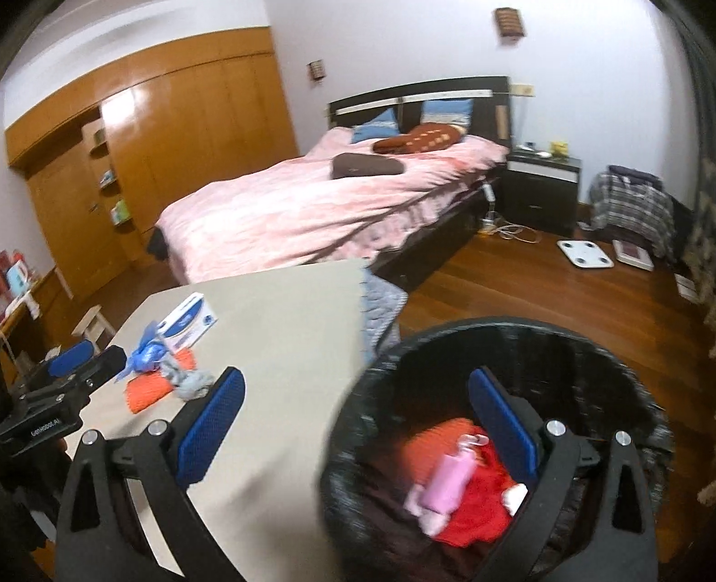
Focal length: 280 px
Report the depth value at the black-lined trash bin located at (x=584, y=360). Report lengths in cm. Tell me briefly.
The black-lined trash bin located at (x=584, y=360) sits about 24.3 cm away.
Report the depth value at the white scale located at (x=584, y=255). Report lengths in cm. Tell me briefly.
The white scale located at (x=584, y=255) sits about 116.7 cm away.
Report the depth value at the beige table located at (x=289, y=323). Report lengths in cm. Tell me briefly.
The beige table located at (x=289, y=323) sits about 39.7 cm away.
Report the depth value at pixel (x=458, y=329). Report lengths in cm. Tell me briefly.
Pixel (x=458, y=329) sits about 30.8 cm away.
